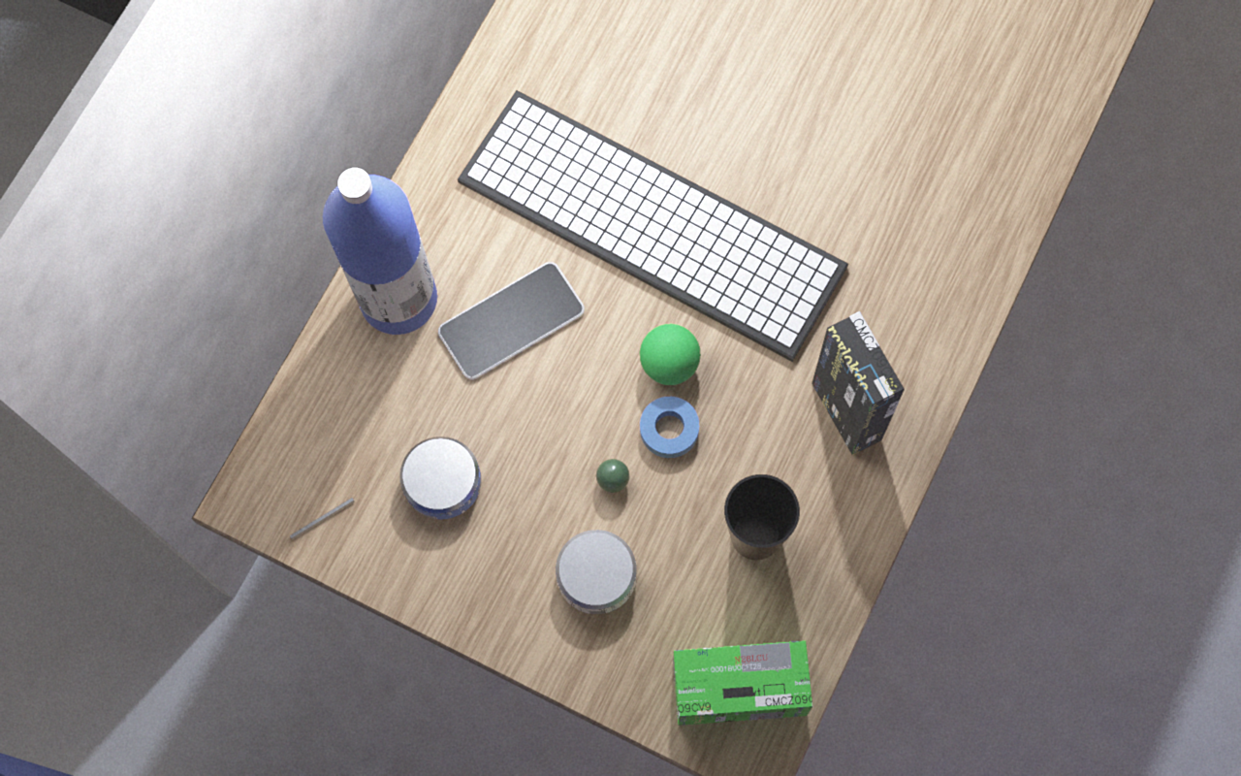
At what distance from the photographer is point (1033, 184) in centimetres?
202.3

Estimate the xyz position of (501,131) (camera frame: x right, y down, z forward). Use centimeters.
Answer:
(-13.6, -29.3, 203.6)

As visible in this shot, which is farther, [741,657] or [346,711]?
[346,711]

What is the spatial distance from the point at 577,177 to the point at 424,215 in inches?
7.08

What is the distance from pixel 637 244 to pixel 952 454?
835 mm

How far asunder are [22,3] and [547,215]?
1323 millimetres

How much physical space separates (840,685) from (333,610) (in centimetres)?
73.6

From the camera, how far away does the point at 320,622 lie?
2570mm

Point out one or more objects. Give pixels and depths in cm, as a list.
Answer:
- can (596, 571): 186.0 cm

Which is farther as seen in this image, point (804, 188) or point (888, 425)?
point (804, 188)

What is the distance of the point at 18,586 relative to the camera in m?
2.59

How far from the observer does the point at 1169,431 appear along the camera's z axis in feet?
8.64

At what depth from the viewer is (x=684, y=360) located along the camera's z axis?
1905 millimetres

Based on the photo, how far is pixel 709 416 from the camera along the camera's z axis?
6.385 ft

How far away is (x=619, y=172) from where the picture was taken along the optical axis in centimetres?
201.8

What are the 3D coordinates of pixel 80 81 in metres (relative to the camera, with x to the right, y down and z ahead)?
(-0.478, -0.271, 1.577)

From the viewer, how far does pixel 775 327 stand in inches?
77.10

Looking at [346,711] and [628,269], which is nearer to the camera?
[628,269]
